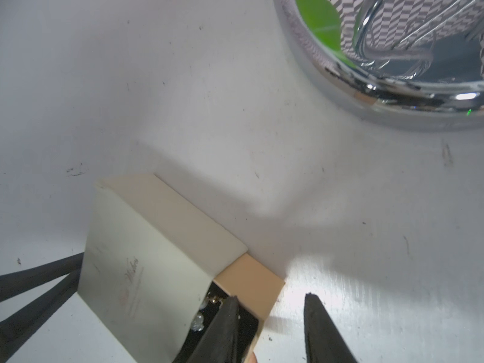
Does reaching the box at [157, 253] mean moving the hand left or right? Left.
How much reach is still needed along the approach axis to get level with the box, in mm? About 22 mm.
